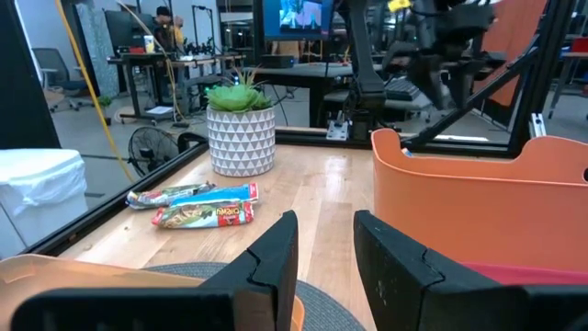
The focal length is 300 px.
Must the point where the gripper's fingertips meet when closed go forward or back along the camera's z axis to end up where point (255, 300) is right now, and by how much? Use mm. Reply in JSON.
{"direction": "back", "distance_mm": 64}

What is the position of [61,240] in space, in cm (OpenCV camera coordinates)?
(-29.4, 8.9, 36.7)

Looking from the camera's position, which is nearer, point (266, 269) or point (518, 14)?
point (266, 269)

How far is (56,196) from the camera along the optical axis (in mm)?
1233

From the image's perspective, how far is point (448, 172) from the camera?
17.97 inches

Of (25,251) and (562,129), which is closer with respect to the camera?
(25,251)

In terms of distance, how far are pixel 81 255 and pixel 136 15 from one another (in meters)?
4.00

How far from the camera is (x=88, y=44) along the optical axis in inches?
165.00

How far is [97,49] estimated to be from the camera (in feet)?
13.88

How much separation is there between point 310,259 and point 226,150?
0.28 meters

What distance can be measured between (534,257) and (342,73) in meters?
0.93

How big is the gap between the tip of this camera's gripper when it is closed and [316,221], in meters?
0.33

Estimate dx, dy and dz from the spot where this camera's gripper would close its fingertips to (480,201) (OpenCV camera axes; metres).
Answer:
(0.168, 0.013, 0.176)

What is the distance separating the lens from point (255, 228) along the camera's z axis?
0.42 meters

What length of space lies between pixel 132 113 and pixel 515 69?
3805mm

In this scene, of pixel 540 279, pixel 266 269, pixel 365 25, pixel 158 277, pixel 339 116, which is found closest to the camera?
pixel 266 269

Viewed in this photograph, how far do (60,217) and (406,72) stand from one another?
149.8 cm

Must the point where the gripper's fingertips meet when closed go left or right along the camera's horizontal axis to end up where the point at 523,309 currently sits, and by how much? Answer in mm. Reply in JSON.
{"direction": "right", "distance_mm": 18}

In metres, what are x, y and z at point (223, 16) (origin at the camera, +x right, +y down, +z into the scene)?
(-1.112, -2.330, 4.519)

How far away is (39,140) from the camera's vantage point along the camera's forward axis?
6.165 feet

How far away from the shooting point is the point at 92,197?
7.215 ft

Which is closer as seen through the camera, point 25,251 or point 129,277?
point 129,277

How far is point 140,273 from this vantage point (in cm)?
24.2

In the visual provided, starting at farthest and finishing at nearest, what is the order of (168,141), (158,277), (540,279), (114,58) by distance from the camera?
1. (114,58)
2. (168,141)
3. (540,279)
4. (158,277)

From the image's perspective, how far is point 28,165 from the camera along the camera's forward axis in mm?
1205

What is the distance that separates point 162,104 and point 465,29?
12.626 feet

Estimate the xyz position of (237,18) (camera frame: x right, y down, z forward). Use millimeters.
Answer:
(-905, -2297, 4542)
